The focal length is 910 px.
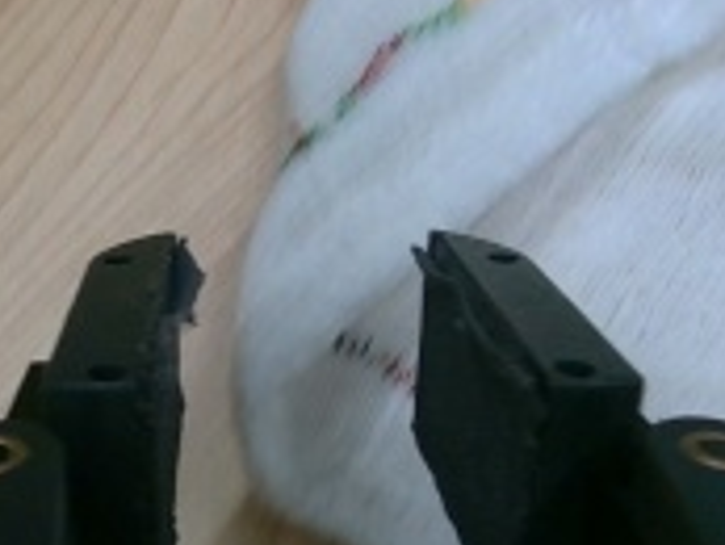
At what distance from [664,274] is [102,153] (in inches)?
3.50

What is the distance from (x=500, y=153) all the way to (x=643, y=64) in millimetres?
31

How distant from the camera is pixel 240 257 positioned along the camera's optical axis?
0.444 ft

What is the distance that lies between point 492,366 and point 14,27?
0.380ft

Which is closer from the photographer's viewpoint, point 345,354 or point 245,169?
point 345,354

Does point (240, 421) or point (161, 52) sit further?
point (161, 52)

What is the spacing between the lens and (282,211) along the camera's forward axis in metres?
0.13

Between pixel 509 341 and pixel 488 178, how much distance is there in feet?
0.17

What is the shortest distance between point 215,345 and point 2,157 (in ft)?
0.17

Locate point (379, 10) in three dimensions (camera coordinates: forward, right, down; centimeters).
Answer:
(15.6, 0.2, -4.3)

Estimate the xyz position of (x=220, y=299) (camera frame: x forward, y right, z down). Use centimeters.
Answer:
(13.1, -2.1, 0.4)

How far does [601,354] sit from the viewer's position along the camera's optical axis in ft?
0.27

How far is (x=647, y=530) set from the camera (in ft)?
0.24

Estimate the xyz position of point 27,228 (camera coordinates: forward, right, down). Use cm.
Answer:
(14.1, -5.4, -0.7)

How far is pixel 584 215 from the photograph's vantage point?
14.3 cm

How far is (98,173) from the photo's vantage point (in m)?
0.15

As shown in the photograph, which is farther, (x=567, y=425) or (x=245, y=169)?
(x=245, y=169)

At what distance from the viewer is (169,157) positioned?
0.484ft

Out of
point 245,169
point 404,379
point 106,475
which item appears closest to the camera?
point 106,475

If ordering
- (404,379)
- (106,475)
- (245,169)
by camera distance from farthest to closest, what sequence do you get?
(245,169) → (404,379) → (106,475)

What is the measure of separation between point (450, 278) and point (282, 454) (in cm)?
3.9

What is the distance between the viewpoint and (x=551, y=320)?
8.9 cm

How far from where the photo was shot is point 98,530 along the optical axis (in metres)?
0.08
